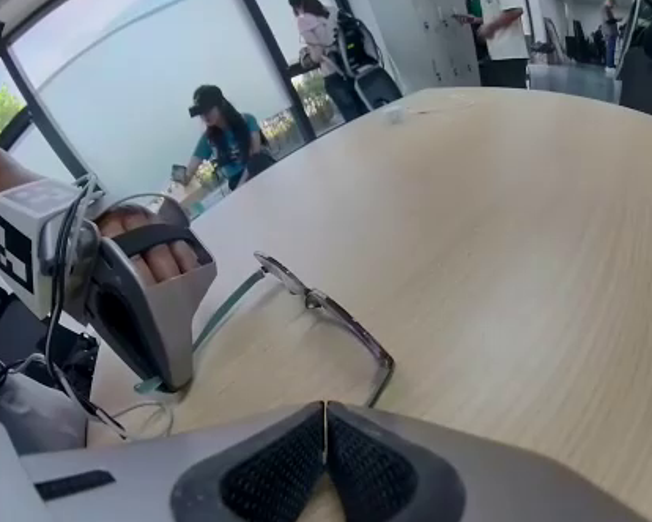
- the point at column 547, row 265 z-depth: 12.2cm.
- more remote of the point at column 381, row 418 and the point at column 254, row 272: The point at column 254, row 272.
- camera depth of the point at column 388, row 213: 22.2cm.
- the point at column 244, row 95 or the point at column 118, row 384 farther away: The point at column 244, row 95.
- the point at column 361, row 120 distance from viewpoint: 53.1cm.
